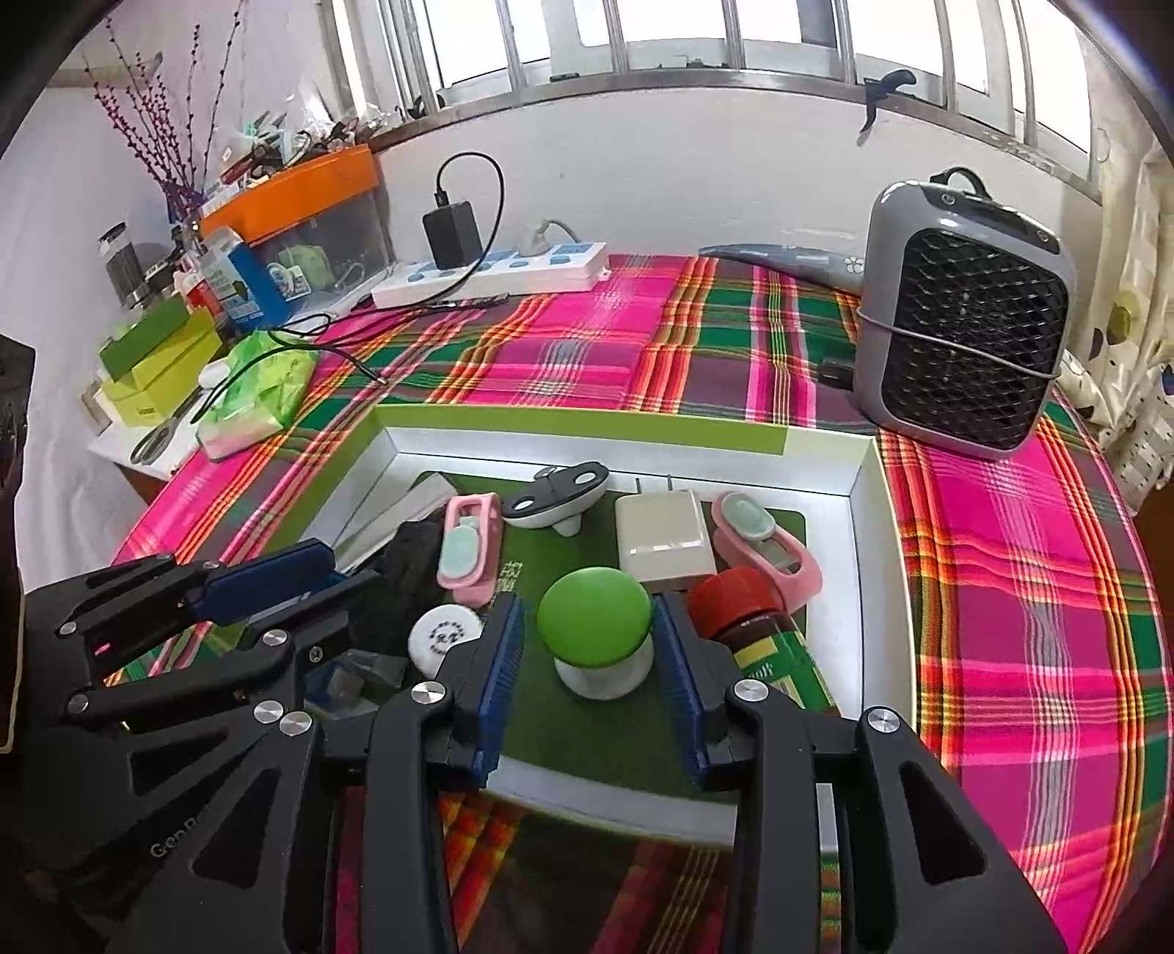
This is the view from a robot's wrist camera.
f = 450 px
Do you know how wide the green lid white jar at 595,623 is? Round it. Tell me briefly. The real-world width of the green lid white jar at 595,623 is close to 3 cm.
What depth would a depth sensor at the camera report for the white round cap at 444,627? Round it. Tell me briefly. The camera is separated from the white round cap at 444,627 by 14 cm.
